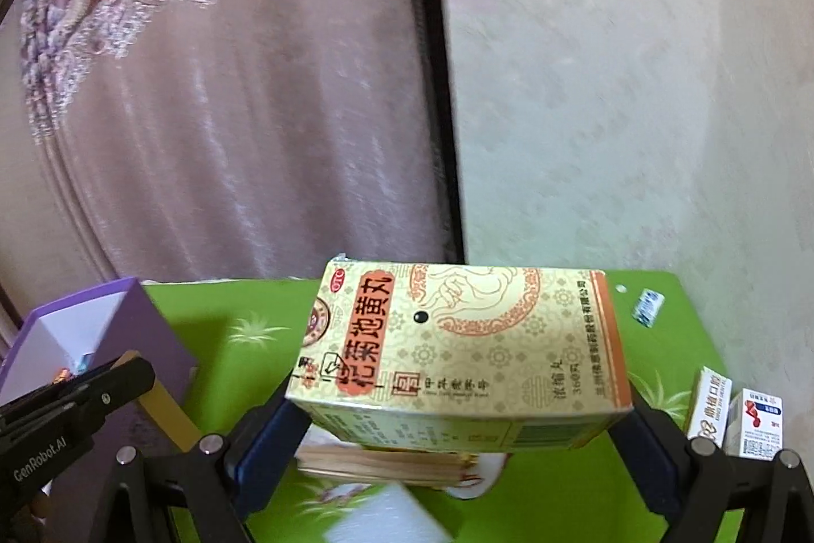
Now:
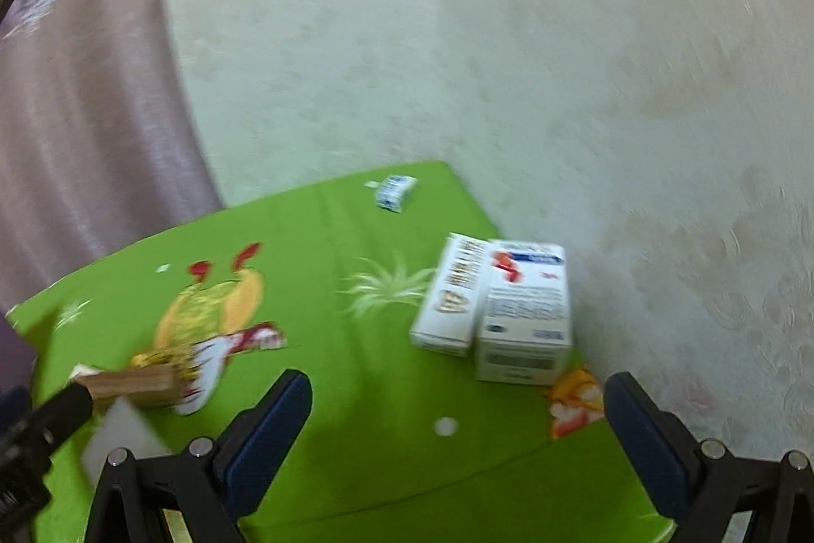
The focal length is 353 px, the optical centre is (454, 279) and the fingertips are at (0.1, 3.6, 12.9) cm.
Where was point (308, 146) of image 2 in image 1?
[569, 238]
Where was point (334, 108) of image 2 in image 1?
[602, 209]
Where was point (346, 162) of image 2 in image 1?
[596, 258]
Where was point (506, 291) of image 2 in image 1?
[753, 434]
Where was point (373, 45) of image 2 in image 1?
[649, 159]
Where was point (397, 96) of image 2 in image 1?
[655, 209]
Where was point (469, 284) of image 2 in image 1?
[717, 416]
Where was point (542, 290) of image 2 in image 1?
[771, 435]
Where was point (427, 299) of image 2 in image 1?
[690, 424]
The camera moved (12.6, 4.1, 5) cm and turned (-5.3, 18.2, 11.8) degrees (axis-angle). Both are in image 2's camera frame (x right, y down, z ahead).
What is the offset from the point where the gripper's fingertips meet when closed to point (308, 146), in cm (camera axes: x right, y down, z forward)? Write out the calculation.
In image 1: (569, 238)
Lens distortion: too large to triangulate
Estimated depth ≈ 29.1 cm
Right of the camera ≈ -13.6 cm
Down from the camera ≈ -12.3 cm
Offset = (right, down, depth) − fingertips = (-13.6, -12.3, 29.1) − (0.1, 3.6, 12.9) = (-13.7, -15.9, 16.2) cm
If I closed now, would that point be between the fingertips? no
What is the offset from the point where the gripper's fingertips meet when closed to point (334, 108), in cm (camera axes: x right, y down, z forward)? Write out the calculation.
In image 1: (602, 209)
Lens distortion: too large to triangulate
Estimated depth ≈ 27.4 cm
Right of the camera ≈ -10.7 cm
Down from the camera ≈ -15.2 cm
Offset = (right, down, depth) − fingertips = (-10.7, -15.2, 27.4) − (0.1, 3.6, 12.9) = (-10.8, -18.8, 14.5) cm
If I closed now, would that point be between the fingertips? no
